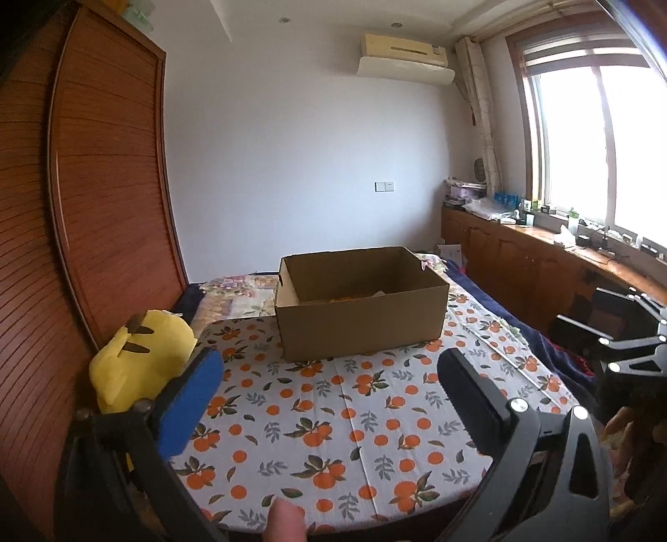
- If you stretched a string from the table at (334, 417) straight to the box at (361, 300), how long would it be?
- about 18.3 cm
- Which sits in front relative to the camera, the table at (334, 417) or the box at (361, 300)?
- the table
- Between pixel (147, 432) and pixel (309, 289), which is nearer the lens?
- pixel (147, 432)
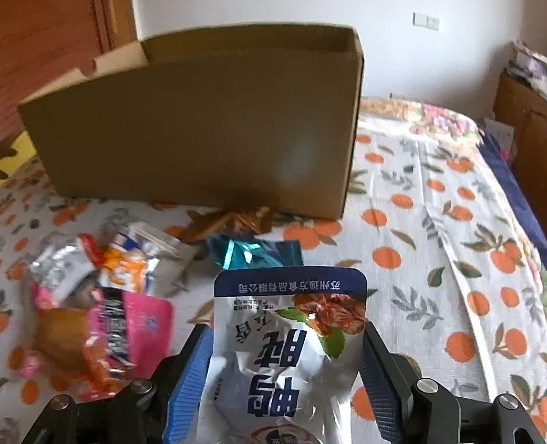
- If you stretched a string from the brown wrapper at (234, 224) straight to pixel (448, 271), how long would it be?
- about 15.3 cm
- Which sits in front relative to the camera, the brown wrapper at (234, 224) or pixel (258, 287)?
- pixel (258, 287)
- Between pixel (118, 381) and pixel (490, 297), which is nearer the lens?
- pixel (118, 381)
